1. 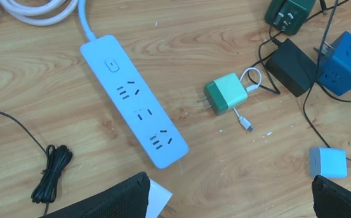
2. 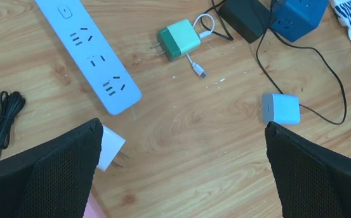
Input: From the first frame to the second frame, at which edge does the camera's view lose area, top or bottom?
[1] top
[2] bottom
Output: [1] top
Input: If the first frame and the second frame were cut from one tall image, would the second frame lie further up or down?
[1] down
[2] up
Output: [1] down
